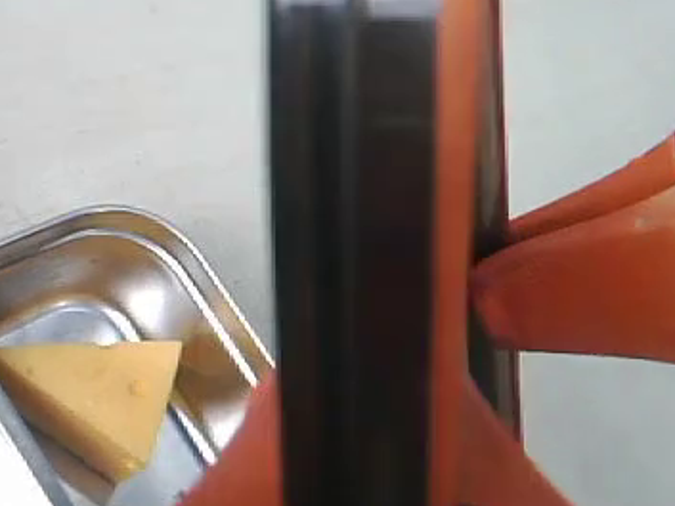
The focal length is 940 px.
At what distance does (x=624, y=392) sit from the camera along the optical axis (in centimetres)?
54.3

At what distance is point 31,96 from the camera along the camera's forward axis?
0.440 m

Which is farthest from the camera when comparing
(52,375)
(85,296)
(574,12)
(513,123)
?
(574,12)

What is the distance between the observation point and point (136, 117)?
1.518 ft

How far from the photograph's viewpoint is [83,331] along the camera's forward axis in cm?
40.0

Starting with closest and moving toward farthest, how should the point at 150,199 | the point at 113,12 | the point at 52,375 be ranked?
the point at 52,375
the point at 150,199
the point at 113,12

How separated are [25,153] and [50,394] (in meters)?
0.128

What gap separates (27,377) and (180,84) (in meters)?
0.192

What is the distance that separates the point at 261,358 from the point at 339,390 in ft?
0.990

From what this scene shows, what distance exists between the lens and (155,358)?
1.233ft

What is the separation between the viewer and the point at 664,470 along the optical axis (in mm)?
531

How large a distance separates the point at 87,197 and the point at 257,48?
145 millimetres

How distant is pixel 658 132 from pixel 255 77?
0.322 meters

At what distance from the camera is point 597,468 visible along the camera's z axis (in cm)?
50.8

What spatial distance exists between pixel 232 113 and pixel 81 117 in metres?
0.081

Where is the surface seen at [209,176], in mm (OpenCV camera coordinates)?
(-64, -38, 469)

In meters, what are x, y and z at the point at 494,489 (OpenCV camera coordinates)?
(0.014, 0.021, 0.087)

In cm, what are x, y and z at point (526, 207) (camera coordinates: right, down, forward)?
(11.6, -2.8, 57.2)

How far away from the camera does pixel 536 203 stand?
577 millimetres

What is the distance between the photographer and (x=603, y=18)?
0.710 metres

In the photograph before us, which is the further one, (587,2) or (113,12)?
(587,2)

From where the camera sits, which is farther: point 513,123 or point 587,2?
point 587,2

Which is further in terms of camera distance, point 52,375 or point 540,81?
point 540,81
